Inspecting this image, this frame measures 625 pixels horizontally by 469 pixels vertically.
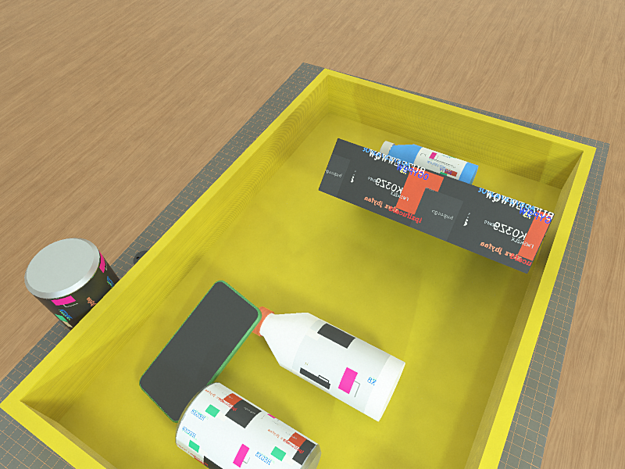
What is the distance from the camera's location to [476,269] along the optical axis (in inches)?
22.02

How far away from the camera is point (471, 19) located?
2510 mm

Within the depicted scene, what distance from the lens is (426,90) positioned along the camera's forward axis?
213.5cm

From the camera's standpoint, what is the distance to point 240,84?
2225 mm

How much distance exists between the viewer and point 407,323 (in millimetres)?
519

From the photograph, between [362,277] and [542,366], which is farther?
[362,277]

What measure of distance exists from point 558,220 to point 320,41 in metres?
2.183

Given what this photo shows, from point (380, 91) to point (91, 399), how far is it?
0.550 m

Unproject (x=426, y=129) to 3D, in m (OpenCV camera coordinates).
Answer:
(0.172, -0.158, 0.680)

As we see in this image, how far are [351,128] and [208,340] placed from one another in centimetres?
42.0

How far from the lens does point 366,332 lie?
1.686ft

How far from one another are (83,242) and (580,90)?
7.508 ft

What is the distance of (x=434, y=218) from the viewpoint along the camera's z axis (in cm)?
44.5

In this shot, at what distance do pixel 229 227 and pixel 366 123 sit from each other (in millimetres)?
288

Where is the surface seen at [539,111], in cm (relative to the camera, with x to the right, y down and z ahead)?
(100.9, -54.7, 200.6)

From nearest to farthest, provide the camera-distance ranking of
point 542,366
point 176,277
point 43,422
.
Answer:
point 43,422 → point 542,366 → point 176,277

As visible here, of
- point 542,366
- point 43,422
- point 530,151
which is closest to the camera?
point 43,422

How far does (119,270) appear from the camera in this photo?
58.4cm

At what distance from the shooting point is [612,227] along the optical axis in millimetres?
1602

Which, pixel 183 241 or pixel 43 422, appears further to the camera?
pixel 183 241

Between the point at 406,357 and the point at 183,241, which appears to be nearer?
the point at 406,357

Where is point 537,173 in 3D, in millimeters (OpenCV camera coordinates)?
(317, -85, 635)

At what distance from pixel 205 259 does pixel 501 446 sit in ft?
1.282
